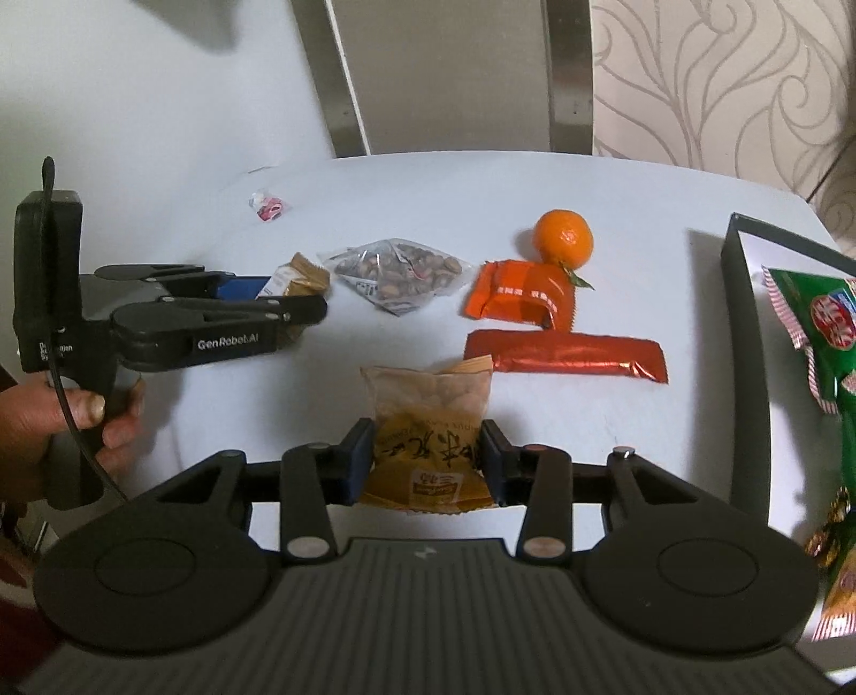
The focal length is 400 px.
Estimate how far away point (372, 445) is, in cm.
12.6
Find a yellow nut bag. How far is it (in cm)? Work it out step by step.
Position in the image: (426, 416)
Opposite edges: (425, 372), (426, 511)
Size in the image = sqrt((426 - 425)^2 + (511 - 372)^2) = 139 px
True size: about 4.7 cm
Distance from the camera = focal length * true size / size in the image = 400 * 4.7 / 139 = 13.5 cm
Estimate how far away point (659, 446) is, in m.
0.178
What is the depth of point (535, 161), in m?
0.402
